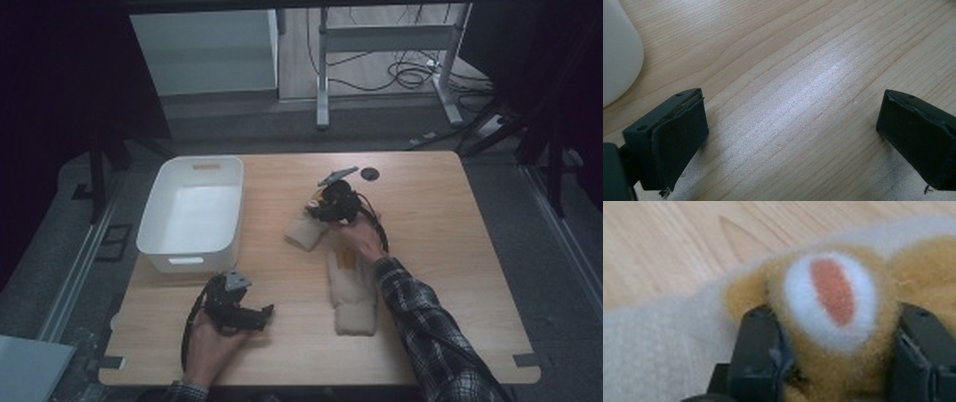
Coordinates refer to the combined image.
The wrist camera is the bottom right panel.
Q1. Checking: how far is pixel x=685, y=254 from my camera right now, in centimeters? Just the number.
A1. 17.0

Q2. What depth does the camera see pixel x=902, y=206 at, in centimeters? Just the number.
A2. 17.6

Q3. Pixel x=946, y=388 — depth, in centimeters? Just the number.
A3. 7.1

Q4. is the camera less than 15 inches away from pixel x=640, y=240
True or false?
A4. true

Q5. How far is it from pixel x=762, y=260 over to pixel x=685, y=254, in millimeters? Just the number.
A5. 30

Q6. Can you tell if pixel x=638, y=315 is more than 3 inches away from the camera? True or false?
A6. true

